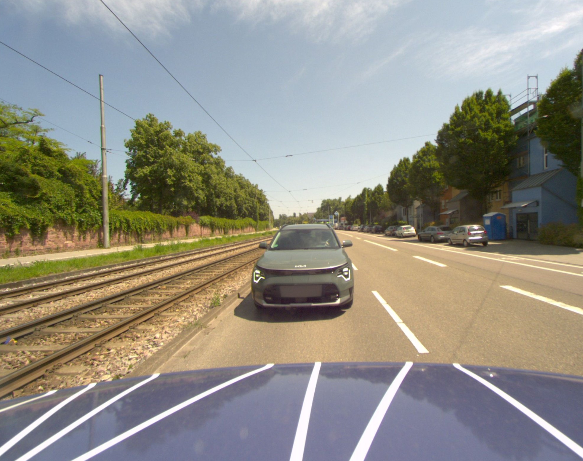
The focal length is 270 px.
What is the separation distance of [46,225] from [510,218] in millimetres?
34466

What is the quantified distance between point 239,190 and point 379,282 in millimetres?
53016

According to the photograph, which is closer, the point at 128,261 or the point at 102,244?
the point at 128,261

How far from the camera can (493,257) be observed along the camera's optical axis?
1237 cm

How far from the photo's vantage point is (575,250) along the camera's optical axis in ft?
41.9

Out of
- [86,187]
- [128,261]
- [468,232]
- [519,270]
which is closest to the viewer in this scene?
[519,270]

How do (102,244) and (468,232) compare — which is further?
(102,244)

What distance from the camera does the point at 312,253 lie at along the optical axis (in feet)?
20.8

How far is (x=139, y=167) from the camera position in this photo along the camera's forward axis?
3561 cm

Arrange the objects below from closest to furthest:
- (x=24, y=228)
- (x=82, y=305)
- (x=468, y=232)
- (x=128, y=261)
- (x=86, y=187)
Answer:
(x=82, y=305) < (x=128, y=261) < (x=24, y=228) < (x=468, y=232) < (x=86, y=187)

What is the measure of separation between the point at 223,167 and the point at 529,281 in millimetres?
49194

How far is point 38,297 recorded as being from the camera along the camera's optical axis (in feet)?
26.2

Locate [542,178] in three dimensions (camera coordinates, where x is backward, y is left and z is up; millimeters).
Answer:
(-17804, -18448, 3776)

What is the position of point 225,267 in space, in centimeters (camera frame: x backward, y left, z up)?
(-1218, 277, -162)

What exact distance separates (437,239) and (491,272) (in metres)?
15.4

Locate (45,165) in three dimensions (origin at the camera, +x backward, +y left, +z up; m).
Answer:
(-16.44, 13.38, 3.62)

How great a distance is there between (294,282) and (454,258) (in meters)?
10.5

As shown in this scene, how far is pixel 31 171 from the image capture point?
16.0 m

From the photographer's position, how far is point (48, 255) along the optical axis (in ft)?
53.0

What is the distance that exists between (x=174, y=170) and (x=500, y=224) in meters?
34.9

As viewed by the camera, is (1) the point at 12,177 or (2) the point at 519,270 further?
(1) the point at 12,177

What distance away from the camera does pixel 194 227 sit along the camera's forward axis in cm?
3478

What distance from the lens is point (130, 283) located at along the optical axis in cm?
923
